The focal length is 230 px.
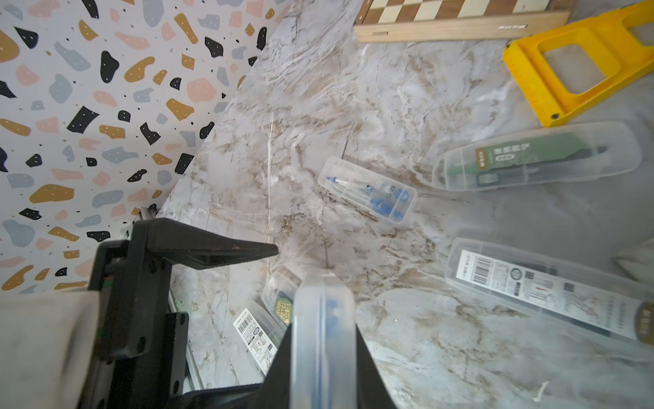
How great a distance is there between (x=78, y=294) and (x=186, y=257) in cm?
6.1

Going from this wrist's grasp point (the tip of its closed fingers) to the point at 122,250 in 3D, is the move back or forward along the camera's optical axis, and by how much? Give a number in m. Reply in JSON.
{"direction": "forward", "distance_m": 0.038}

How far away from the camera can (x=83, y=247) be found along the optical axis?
54.6 centimetres

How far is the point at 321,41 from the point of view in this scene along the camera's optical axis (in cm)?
40.9

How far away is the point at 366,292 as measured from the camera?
252 mm

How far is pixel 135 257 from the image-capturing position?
12.8cm

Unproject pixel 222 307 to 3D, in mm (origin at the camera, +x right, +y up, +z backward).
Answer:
(-153, -151, -353)

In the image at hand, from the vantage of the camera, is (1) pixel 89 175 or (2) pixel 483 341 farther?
(1) pixel 89 175

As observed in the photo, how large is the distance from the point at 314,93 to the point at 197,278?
359 mm

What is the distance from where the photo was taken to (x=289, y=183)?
354 millimetres

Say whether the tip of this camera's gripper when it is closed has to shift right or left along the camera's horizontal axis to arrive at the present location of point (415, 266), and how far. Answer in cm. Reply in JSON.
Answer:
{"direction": "right", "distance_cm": 9.5}

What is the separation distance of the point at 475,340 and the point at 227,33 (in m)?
0.656

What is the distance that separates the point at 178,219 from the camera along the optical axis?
19.02 inches

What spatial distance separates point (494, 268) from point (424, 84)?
0.699ft

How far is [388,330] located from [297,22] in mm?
531

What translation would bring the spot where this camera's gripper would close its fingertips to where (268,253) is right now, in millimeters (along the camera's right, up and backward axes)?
(-40, 16, -71)

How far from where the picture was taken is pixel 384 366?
22.4 centimetres

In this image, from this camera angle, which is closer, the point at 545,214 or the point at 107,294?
the point at 107,294

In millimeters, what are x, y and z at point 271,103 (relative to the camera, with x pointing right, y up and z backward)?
(-95, 176, -433)

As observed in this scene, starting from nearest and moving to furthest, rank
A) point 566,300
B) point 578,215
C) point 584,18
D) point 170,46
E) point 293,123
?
point 566,300 < point 578,215 < point 584,18 < point 293,123 < point 170,46

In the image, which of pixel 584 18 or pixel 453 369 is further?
pixel 584 18

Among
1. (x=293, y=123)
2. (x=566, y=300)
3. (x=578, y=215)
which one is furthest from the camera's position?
(x=293, y=123)

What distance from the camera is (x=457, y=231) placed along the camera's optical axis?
0.226 meters

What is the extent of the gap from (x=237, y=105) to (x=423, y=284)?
47.2 cm

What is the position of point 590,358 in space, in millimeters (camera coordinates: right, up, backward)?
(192, -104, -164)

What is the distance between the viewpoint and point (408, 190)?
9.77 inches

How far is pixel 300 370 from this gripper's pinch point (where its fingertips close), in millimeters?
37
